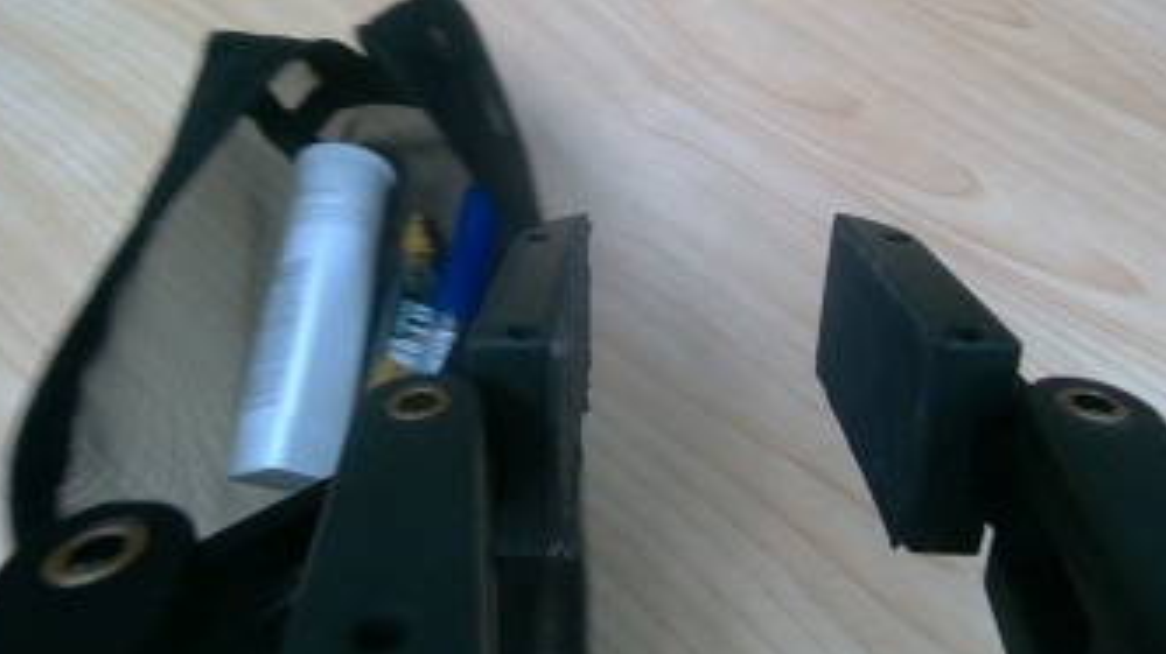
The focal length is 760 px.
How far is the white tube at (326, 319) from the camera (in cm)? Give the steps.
Actual size ≈ 2.4 cm
Edges: (267, 306), (366, 328)
Apparent size = √((366 - 267)² + (328 - 306)²) = 101 px
Distance = focal length × actual size / apparent size = 760 × 2.4 / 101 = 18.1 cm
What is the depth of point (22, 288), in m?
0.223
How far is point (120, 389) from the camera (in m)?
0.146
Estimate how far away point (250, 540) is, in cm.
6.3
